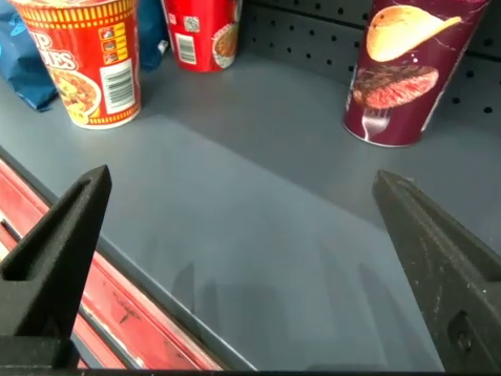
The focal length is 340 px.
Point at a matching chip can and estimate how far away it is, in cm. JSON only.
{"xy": [418, 33], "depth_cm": 21.9}
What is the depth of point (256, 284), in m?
0.197
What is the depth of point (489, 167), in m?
0.269
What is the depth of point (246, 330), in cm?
17.9
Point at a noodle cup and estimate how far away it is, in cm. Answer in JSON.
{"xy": [82, 29], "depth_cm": 22.5}
